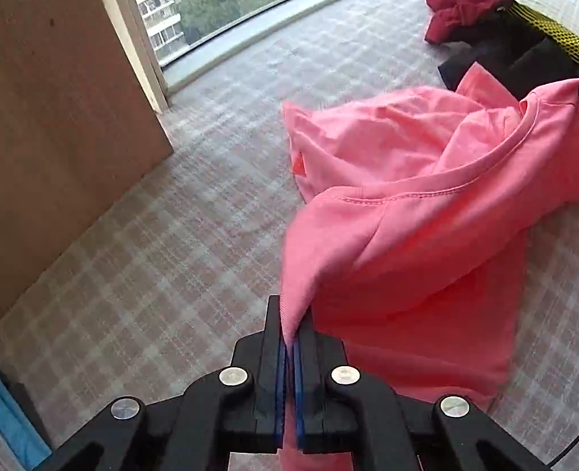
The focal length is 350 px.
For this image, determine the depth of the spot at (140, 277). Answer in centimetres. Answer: It's 31.6 cm away.
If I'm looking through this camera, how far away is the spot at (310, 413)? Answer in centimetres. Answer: Close to 7.3 cm.
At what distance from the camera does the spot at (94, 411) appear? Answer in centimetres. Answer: Somewhere near 25.2 cm.
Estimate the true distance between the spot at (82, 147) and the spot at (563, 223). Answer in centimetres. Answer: Straight line: 51.2 cm.
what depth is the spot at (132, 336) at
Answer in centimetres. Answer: Around 28.6 cm.
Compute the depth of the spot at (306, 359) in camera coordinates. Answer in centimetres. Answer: Roughly 9.0 cm from the viewpoint.
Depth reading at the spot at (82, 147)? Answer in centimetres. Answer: The depth is 29.7 cm.
